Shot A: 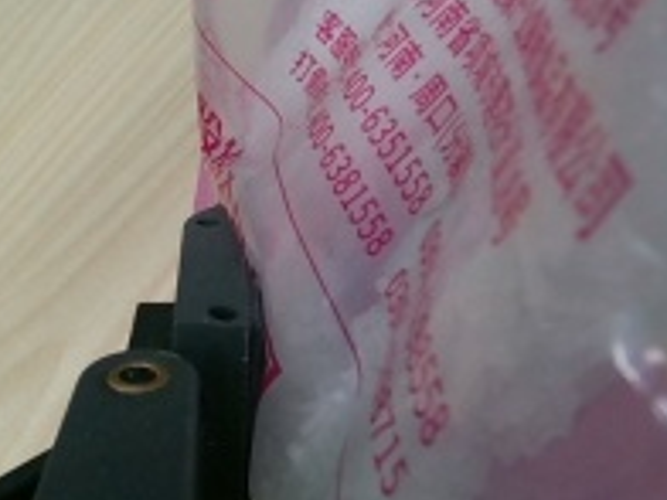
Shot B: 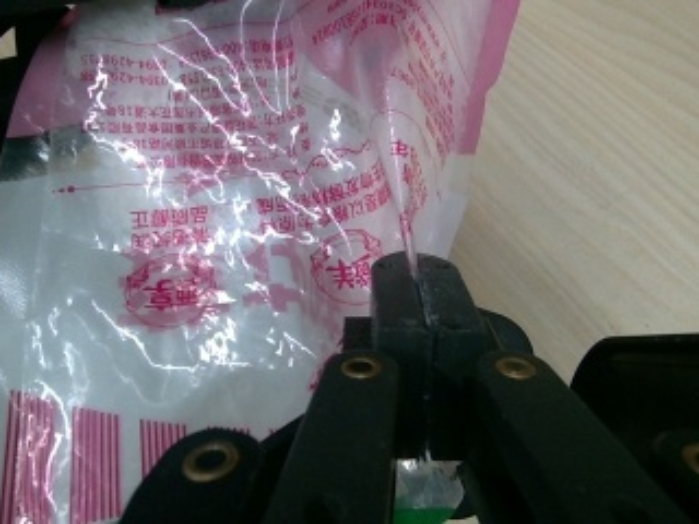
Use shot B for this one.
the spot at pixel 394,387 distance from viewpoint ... 6.8cm.
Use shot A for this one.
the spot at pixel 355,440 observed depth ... 8.0cm.
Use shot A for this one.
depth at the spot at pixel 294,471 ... 8.3cm.
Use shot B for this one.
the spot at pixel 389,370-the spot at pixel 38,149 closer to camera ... The spot at pixel 389,370.
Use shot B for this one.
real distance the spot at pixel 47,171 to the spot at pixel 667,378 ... 16.0cm.
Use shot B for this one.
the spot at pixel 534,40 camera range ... 28.7cm.
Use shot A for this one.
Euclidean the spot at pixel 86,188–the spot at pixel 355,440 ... 16.2cm.
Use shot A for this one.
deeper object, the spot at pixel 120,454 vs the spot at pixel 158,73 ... The spot at pixel 158,73.
